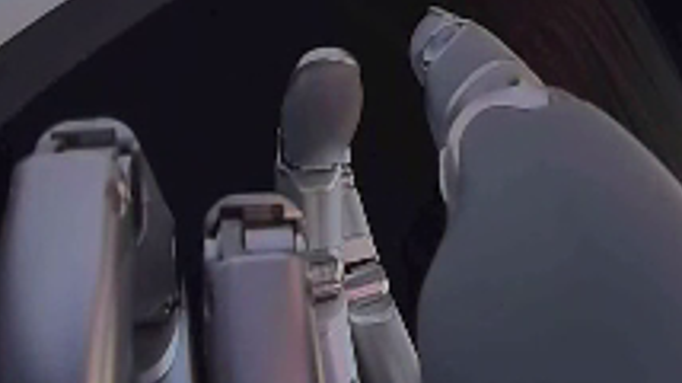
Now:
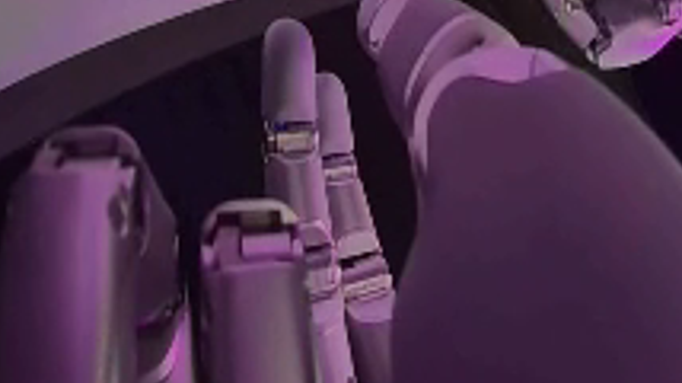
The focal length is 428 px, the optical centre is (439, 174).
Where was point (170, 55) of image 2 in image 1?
[118, 16]
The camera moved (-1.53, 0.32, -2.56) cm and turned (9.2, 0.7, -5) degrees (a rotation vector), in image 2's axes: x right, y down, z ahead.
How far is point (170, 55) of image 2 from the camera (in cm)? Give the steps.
In image 1: (118, 16)
Lens distortion: too large to triangulate
Depth by eye ≈ 24.8 cm
